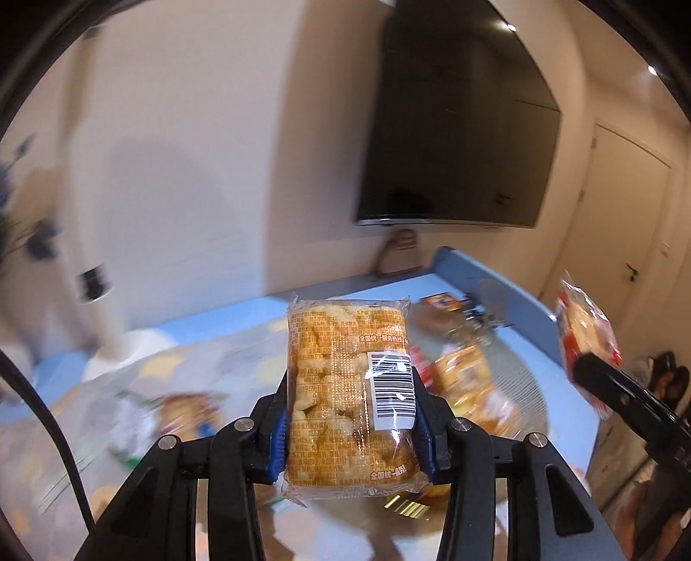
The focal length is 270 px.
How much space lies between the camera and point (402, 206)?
0.371m

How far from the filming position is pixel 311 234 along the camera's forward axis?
432 millimetres

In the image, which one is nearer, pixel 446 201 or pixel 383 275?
pixel 446 201

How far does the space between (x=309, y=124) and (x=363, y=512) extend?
46.4 cm

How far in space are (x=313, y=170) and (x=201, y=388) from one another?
1.095 ft

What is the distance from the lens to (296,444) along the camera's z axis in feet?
0.260

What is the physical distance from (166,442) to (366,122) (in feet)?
1.475

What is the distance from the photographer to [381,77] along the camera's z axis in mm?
238

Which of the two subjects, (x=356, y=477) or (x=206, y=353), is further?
(x=206, y=353)

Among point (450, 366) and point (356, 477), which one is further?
point (450, 366)

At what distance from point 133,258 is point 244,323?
0.642 feet

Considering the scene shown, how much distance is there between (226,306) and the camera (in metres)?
0.408

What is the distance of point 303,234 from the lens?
1.388 ft

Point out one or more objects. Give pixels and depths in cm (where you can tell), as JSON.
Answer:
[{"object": "orange snack pack", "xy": [349, 397], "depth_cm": 8.7}, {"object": "basket", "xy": [509, 388]}]

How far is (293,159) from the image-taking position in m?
0.334

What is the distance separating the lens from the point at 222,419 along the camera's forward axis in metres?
0.213

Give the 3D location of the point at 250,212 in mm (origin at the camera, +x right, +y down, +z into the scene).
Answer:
(-136, -131, 347)

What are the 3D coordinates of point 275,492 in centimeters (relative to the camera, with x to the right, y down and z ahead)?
(-6.3, 16.9, 19.1)
